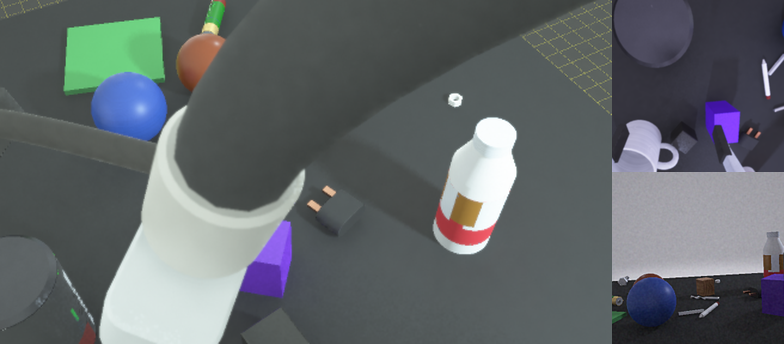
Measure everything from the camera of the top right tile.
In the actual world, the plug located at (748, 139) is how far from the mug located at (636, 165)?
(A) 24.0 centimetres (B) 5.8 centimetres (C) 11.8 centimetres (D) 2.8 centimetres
A
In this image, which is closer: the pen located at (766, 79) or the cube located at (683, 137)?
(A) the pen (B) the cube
B
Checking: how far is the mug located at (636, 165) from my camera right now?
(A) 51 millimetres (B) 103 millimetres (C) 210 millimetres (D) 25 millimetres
C
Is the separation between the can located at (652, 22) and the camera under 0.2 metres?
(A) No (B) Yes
B
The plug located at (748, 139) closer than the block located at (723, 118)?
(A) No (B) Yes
A
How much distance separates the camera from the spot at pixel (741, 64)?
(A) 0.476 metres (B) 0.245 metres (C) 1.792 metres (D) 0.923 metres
B
